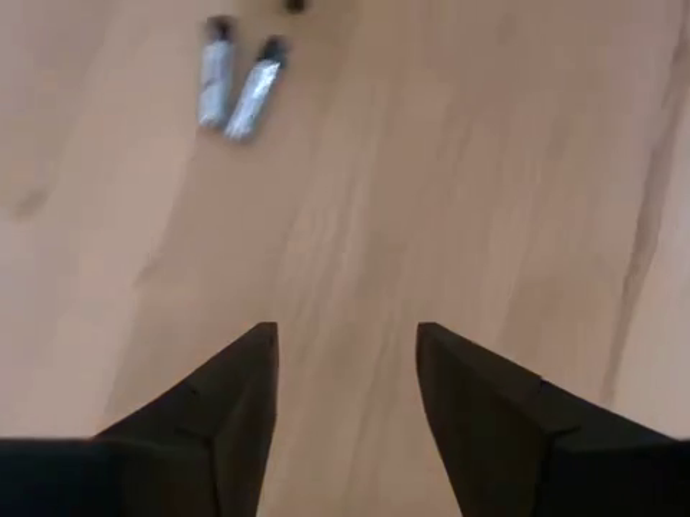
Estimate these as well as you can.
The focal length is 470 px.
Query: Find the depth of pixel (214, 293). I need it in centimeters. Just the number.
Result: 18.1
Query: For my depth test, please say which of pixel (620, 28) and pixel (259, 185) is the farther object.
Result: pixel (620, 28)
Query: What is the depth value of pixel (420, 306) in centimeters? Just the number.
Result: 19.1
